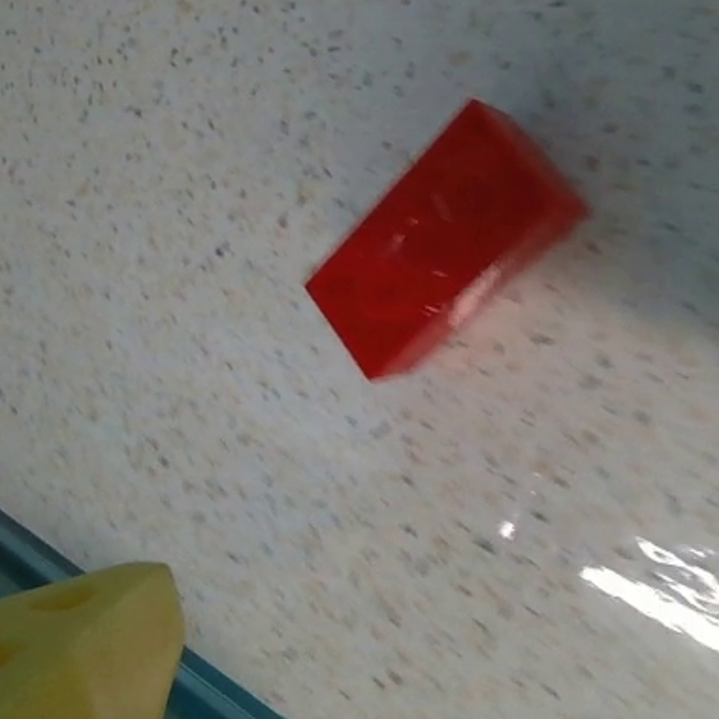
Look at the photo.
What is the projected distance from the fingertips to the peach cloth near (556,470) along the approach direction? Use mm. Not in the image
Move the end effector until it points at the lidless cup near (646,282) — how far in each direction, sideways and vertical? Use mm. Not in this picture
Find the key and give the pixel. Key not found
